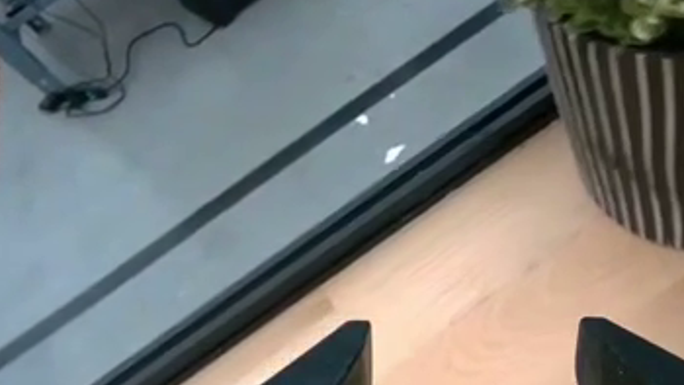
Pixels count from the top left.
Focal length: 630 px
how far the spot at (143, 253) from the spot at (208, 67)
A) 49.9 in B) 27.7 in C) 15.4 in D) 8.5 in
B) 27.7 in
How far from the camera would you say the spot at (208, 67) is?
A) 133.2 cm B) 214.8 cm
B) 214.8 cm
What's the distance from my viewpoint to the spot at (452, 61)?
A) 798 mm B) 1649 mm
B) 1649 mm
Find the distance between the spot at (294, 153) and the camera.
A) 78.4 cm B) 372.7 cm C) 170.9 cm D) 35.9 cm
C) 170.9 cm
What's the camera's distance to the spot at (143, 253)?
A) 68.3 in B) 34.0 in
A) 68.3 in
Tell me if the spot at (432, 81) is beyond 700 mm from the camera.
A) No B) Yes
B) Yes
